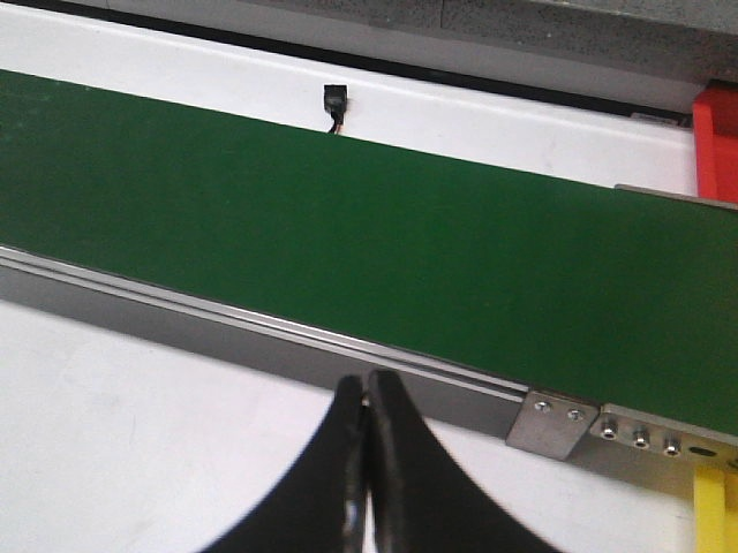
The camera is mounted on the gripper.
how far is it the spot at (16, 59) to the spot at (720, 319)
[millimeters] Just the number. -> 644
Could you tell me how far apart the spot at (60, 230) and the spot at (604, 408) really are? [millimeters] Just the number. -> 316
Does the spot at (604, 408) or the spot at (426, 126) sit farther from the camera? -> spot at (426, 126)
